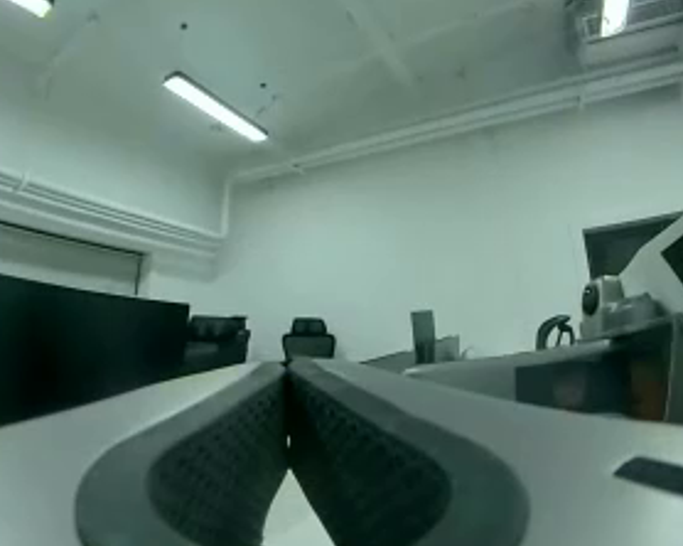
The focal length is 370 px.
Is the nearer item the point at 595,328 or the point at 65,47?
the point at 595,328

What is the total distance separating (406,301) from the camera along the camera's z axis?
359.6cm

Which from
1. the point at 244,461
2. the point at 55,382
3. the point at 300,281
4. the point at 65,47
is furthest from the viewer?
the point at 300,281

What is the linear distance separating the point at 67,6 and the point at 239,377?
345.1 cm

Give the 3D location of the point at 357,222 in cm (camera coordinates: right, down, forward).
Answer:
(17.1, -51.5, 384.7)

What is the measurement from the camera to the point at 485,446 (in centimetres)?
6.8

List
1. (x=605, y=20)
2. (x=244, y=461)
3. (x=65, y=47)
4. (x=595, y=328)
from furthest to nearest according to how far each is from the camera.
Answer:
(x=65, y=47) → (x=605, y=20) → (x=595, y=328) → (x=244, y=461)

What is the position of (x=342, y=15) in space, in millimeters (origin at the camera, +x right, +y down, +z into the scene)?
(69, -2059, 2536)

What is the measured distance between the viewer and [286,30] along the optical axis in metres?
2.637

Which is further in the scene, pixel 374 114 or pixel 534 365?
pixel 374 114

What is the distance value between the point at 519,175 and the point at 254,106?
2.780m

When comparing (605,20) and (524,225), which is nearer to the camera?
(605,20)

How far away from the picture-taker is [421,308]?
3.535 metres

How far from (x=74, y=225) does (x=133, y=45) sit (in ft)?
5.851

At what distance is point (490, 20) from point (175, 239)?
12.945 ft

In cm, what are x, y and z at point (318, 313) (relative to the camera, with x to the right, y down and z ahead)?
(-23.9, 43.0, 395.5)

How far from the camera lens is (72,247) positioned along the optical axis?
10.736 ft

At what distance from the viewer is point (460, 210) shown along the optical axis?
343.2 centimetres

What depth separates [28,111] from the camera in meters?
2.363

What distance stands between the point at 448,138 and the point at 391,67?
91.1cm

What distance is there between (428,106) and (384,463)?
393.2 centimetres

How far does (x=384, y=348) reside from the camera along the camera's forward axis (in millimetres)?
3646

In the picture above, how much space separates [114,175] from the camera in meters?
3.205
